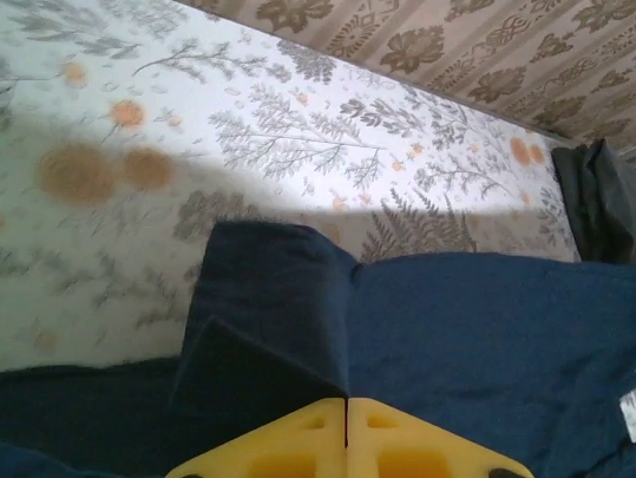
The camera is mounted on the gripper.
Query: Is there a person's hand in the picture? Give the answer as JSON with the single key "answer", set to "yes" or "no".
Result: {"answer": "no"}
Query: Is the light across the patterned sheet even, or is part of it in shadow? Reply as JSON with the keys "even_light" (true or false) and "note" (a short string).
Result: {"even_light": false, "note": "One part of the sheet is brightly lit and the rest is in shadow."}
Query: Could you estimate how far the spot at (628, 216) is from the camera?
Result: That's 54.0 centimetres.
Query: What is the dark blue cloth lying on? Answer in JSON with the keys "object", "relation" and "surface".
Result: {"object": "dark blue cloth", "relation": "on", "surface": "pale fabric with a plant print"}
